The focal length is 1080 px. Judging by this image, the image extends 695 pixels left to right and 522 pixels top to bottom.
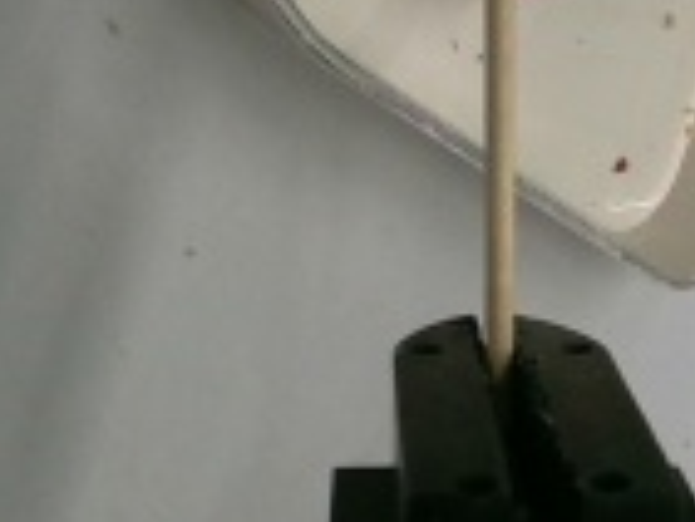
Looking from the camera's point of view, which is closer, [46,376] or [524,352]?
[524,352]

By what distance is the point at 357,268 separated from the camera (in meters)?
0.164

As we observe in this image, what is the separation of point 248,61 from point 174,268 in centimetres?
2.9

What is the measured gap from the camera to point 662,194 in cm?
21.9

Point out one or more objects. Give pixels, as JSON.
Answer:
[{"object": "skewer", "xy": [495, 71]}]

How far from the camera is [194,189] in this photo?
14.1cm

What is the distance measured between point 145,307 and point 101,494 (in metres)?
0.025

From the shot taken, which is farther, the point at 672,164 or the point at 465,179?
the point at 672,164

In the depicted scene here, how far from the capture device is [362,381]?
6.67 inches

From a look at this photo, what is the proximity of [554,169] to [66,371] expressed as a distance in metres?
0.097

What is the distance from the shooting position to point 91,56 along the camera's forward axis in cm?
12.7

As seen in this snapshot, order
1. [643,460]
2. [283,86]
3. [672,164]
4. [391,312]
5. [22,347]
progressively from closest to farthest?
1. [643,460]
2. [22,347]
3. [283,86]
4. [391,312]
5. [672,164]

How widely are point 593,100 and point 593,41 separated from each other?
0.035 ft

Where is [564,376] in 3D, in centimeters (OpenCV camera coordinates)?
(1.8, 1.0, 9.0)

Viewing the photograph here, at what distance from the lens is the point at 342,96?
6.14 inches

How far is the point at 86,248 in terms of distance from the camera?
13.1 centimetres

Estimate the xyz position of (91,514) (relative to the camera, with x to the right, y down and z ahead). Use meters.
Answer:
(-0.033, 0.033, 0.138)

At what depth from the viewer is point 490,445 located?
0.081 meters
